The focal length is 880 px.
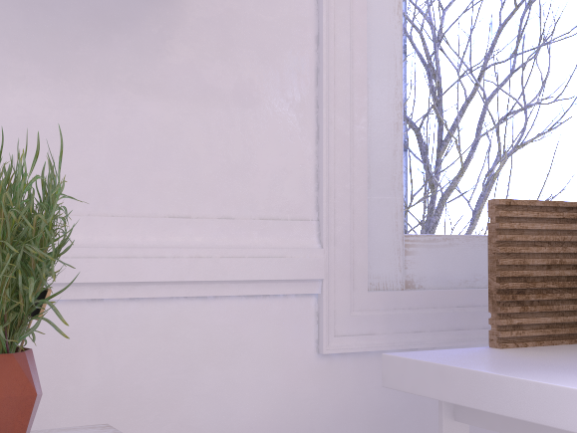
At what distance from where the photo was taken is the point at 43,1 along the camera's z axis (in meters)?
1.38

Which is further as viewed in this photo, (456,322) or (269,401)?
(456,322)

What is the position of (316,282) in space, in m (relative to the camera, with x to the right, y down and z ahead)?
(0.05, 0.12, 1.58)

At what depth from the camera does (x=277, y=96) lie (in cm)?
157

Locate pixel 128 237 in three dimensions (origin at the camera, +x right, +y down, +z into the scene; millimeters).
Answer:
(-259, 34, 1424)

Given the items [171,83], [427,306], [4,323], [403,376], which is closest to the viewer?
[4,323]

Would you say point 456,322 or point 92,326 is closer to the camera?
point 92,326

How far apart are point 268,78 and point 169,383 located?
56 centimetres

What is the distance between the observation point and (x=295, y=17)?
1594 millimetres

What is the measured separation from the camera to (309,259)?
1.56 meters

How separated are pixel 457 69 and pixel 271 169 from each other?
87.6 inches

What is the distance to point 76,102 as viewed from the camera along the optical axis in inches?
55.1

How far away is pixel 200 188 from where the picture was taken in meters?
1.49

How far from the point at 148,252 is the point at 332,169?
1.26ft

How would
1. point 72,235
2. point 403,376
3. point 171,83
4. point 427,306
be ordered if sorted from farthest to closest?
point 427,306 → point 171,83 → point 72,235 → point 403,376

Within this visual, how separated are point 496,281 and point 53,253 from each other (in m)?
0.78

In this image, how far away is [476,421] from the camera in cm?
127

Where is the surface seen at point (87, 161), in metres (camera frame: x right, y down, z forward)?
(-0.32, -0.09, 1.40)

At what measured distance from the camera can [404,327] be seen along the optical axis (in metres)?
1.67

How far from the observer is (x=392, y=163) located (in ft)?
5.66

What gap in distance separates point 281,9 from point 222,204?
1.22 feet

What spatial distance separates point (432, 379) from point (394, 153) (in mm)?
623
